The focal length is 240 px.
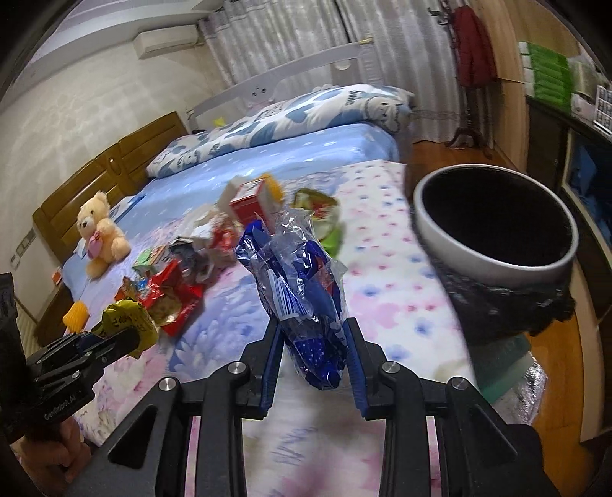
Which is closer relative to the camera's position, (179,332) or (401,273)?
(401,273)

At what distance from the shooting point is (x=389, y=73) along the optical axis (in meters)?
1.53

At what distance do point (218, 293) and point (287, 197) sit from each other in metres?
0.20

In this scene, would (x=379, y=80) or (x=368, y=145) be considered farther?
(x=379, y=80)

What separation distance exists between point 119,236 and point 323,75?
5.139 feet

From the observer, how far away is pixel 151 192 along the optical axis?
4.491ft

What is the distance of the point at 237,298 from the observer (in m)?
0.25

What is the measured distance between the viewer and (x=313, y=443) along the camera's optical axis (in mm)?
125

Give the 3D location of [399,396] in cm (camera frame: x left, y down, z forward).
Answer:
(-2.7, 4.1, 6.1)

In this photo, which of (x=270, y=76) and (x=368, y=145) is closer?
(x=368, y=145)

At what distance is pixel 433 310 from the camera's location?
0.555 feet

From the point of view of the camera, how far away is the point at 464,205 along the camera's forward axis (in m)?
0.28

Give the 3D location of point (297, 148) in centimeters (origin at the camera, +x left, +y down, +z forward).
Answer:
(5.2, -42.0, 79.1)

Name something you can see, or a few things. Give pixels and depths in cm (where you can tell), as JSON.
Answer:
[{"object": "teddy bear", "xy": [101, 233]}, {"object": "white waste bin", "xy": [493, 226], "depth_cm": 27.6}, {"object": "blue plastic bag", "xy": [302, 294], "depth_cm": 10.9}]

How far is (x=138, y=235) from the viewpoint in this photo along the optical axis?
0.74 metres

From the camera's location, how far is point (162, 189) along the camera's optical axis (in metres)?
1.23

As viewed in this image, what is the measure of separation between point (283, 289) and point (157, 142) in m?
2.49

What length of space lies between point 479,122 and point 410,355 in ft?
7.66
